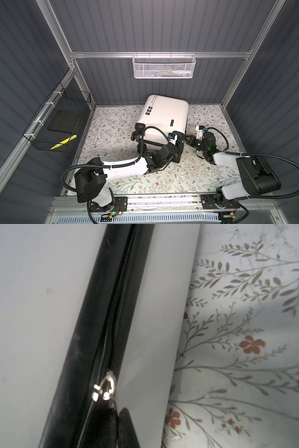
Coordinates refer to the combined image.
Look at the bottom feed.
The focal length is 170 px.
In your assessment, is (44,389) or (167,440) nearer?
(44,389)

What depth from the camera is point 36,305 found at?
5.9 centimetres

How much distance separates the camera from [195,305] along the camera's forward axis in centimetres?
18.3

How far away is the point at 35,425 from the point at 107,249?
8.0cm

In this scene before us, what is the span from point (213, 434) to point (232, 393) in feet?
0.109

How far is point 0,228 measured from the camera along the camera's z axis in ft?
0.160

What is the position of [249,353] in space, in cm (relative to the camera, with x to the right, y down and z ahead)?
(7.4, 1.2, 14.6)

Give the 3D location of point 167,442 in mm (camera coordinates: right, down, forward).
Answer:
(15, 91, 168)

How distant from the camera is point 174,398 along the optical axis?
17.4 cm

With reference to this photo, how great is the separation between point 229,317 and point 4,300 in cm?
16.2

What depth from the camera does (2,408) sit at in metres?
0.056

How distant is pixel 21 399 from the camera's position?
0.060m

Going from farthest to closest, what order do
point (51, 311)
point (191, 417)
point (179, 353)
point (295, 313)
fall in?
point (179, 353) > point (191, 417) > point (295, 313) > point (51, 311)

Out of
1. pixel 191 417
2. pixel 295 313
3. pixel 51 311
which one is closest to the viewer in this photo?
pixel 51 311

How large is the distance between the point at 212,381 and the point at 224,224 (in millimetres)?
150

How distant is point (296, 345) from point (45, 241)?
0.528ft

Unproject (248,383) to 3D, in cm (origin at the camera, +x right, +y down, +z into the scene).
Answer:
(7.1, 3.2, 14.3)

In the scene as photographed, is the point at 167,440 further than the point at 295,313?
Yes

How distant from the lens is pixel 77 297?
71mm

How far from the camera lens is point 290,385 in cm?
13.0

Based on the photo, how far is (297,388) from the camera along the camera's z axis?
0.419 feet

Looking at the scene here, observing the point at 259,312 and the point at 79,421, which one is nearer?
the point at 79,421

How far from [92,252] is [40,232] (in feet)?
0.075
